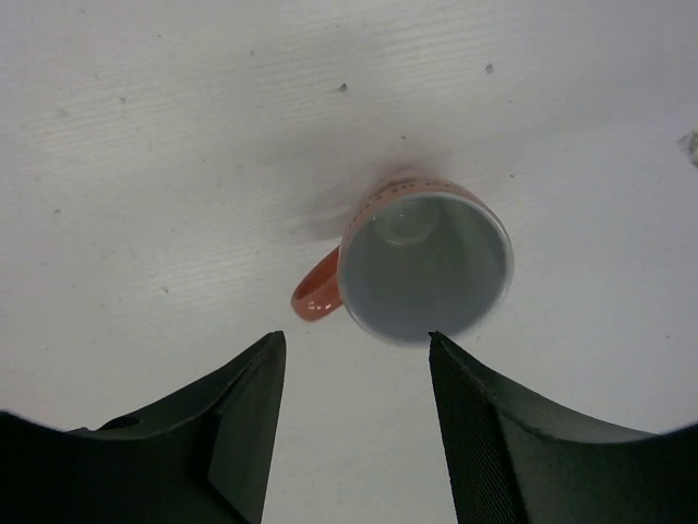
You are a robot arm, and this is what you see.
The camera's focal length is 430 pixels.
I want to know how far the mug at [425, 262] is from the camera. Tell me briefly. Close to 9.1 inches.
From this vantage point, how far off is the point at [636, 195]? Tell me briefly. Approximately 9.5 inches.
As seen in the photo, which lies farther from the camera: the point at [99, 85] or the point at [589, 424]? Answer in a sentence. The point at [99, 85], it's more distant.
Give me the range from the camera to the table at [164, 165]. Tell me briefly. Looks like 9.1 inches.
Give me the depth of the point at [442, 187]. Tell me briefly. Close to 6.2 inches.
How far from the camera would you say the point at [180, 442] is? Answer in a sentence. The point at [180, 442] sits about 2.4 inches away.
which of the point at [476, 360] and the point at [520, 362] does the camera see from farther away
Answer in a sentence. The point at [520, 362] is farther.
